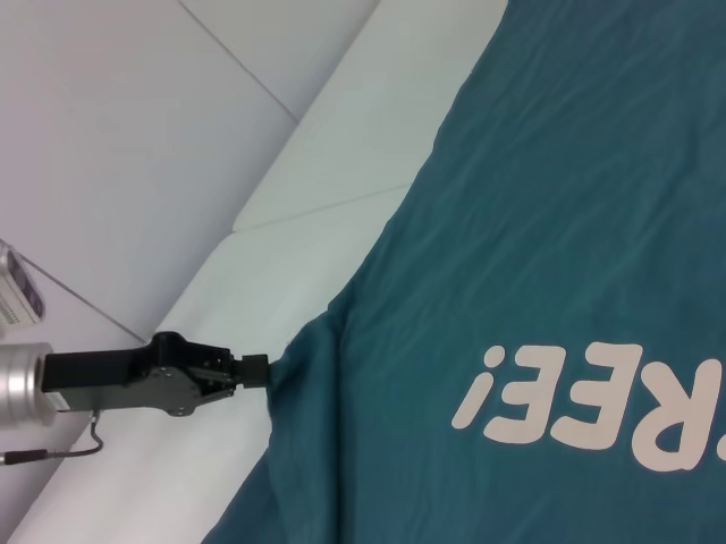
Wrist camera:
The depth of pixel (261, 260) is 73.9 cm.
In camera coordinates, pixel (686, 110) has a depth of 39.7 cm.
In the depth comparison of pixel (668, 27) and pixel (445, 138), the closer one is pixel (668, 27).
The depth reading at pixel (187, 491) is 53.3 cm.
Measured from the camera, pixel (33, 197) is 79.9 cm away.
